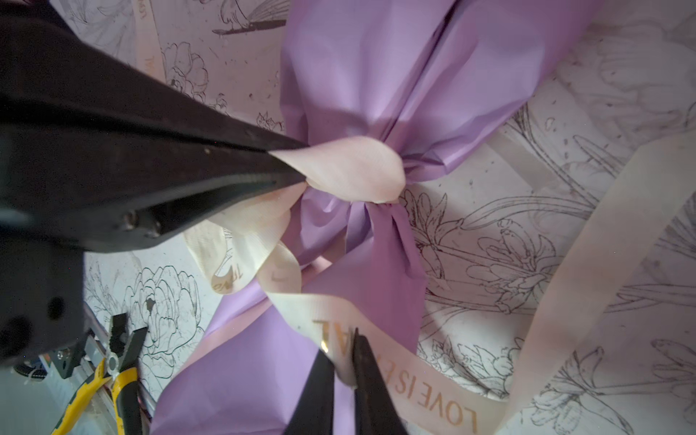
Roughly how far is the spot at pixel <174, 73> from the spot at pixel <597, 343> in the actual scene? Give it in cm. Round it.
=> 37 centimeters or so.
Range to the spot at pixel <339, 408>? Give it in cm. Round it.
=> 10 centimeters, roughly.
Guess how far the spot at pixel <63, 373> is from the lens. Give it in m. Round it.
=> Roughly 0.29 meters from the viewpoint.
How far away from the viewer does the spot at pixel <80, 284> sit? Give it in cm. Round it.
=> It's roughly 8 centimeters from the lens.
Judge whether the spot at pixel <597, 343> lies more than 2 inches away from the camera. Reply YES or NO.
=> YES
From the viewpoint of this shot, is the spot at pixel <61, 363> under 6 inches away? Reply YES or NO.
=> NO
